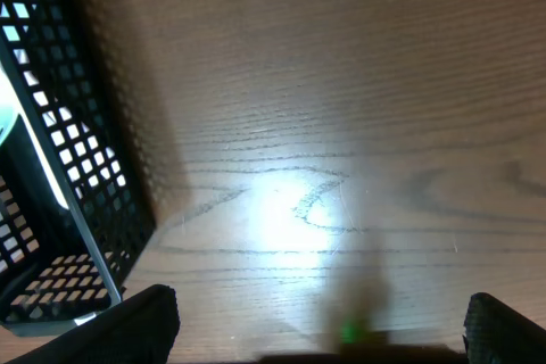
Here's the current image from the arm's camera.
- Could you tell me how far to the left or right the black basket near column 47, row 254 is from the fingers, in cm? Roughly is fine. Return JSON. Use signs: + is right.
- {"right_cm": -24}
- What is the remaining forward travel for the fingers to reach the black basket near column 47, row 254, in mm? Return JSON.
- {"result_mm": 198}
